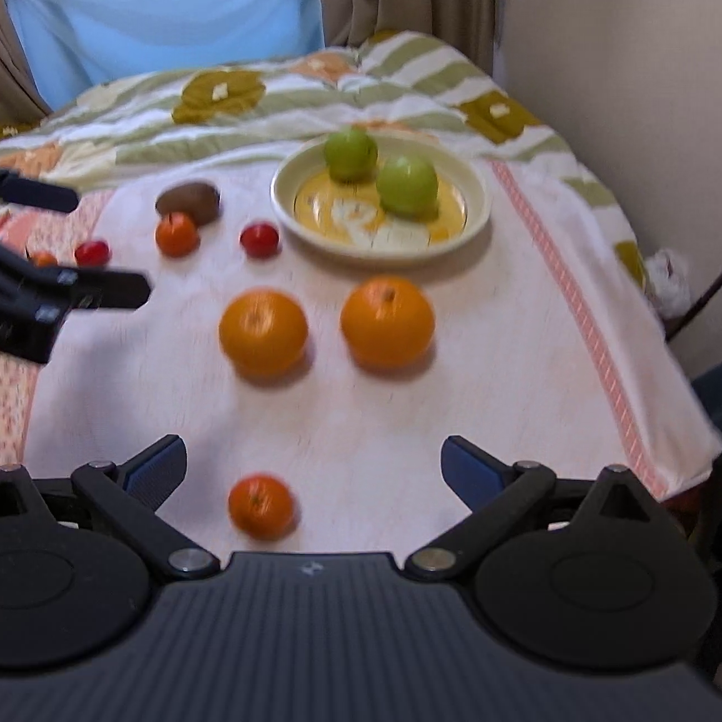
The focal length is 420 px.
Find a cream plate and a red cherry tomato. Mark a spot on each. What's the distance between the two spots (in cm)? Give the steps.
Cream plate: at (471, 222), depth ≈ 33.8 cm
Red cherry tomato: at (257, 239), depth ≈ 33.9 cm
Difference across the image ≈ 18.7 cm
Depth difference = 33.9 - 33.8 = 0.1 cm
Distance = √(difference across the image² + depth difference²) = √(18.7² + 0.1²) = 18.7 cm
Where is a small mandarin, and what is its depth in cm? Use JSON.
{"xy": [176, 235], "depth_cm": 34.9}
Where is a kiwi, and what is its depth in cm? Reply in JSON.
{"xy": [187, 203], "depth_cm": 36.7}
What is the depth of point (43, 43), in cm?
103.5
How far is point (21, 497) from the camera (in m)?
0.066
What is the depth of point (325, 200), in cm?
38.2
